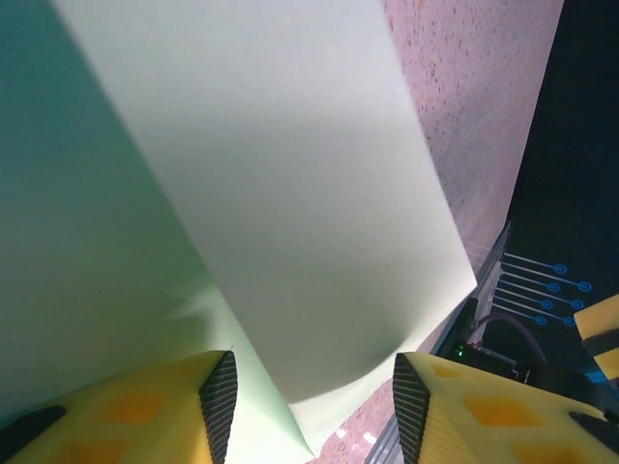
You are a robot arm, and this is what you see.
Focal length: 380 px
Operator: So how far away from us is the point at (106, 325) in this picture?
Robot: About 7 cm
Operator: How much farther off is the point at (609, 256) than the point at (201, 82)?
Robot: About 49 cm
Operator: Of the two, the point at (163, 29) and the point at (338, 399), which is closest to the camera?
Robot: The point at (163, 29)
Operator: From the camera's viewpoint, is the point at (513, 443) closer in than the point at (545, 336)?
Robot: Yes
